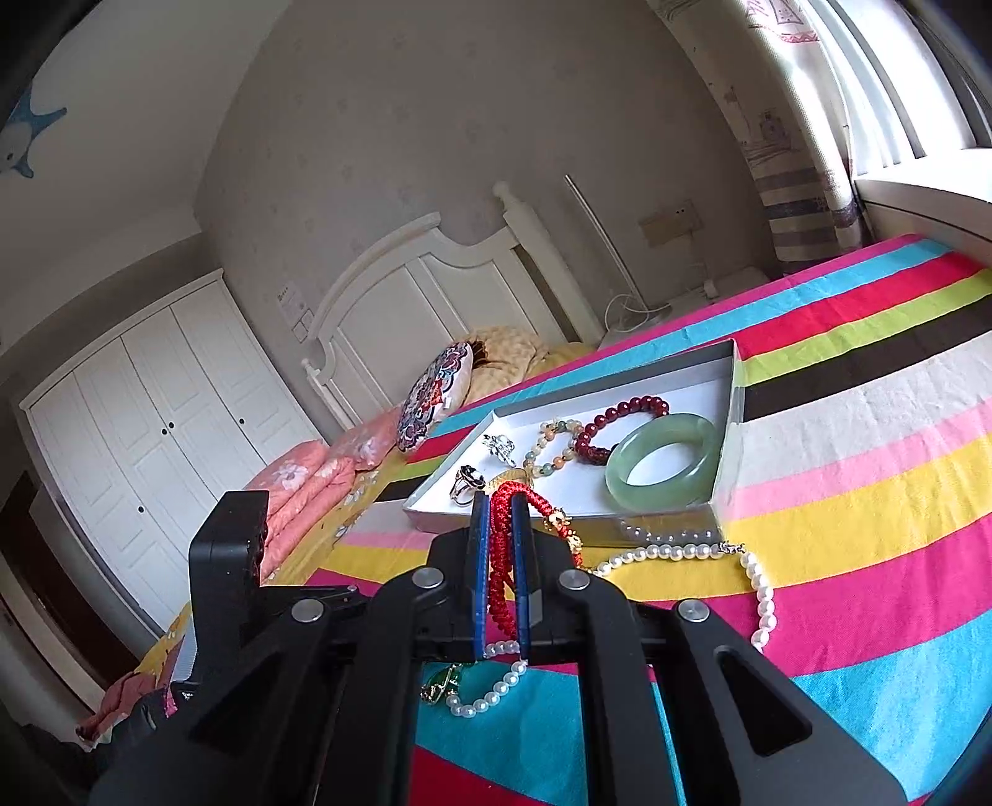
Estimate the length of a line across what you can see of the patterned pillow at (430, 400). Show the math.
Real size ≈ 32.9 cm
Edge pixels: (398, 436), (472, 355)
Size in pixels = sqrt((472 - 398)^2 + (436 - 355)^2) = 110 px
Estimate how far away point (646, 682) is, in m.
0.046
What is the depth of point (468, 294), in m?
1.288
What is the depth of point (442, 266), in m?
1.267
